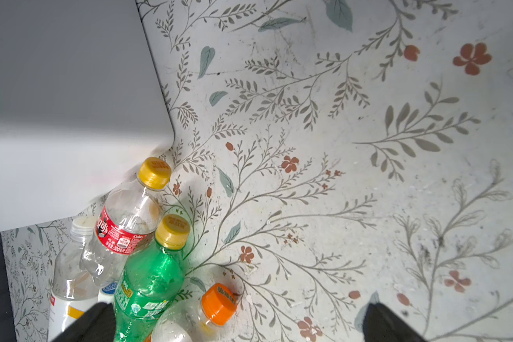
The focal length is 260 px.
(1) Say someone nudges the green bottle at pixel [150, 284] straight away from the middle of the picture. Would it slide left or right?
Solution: left
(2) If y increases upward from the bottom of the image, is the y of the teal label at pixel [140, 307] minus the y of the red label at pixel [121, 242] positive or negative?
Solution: negative
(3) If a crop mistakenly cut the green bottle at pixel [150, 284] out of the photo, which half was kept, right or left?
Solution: right
